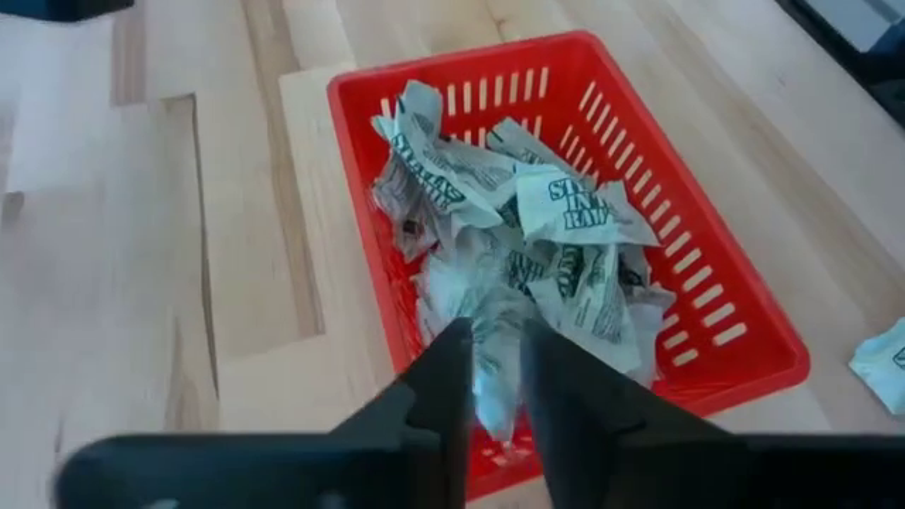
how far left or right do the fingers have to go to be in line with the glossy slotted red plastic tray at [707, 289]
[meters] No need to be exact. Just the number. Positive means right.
0.08
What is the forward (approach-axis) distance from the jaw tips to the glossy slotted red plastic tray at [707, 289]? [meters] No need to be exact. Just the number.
0.05
